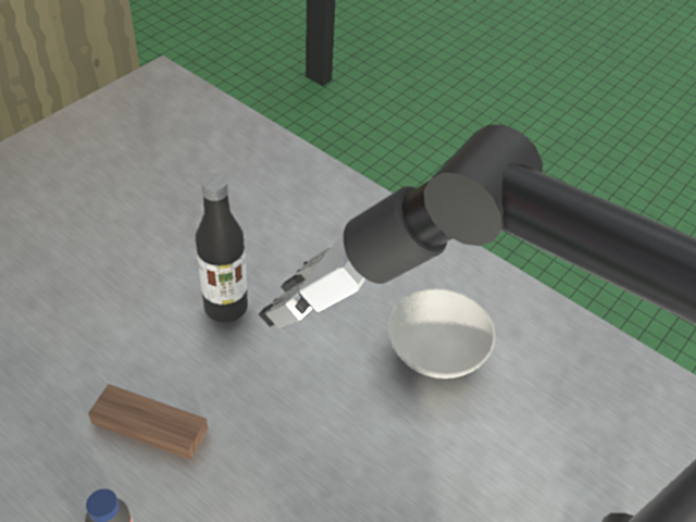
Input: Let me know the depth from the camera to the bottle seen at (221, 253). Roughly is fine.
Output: ~1.02 m
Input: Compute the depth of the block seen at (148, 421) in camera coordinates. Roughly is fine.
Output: ~0.99 m
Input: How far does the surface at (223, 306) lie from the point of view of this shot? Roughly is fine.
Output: ~1.09 m
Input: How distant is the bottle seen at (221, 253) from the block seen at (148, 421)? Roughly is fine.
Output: ~0.22 m
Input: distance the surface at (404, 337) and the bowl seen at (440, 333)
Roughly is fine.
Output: ~0.05 m
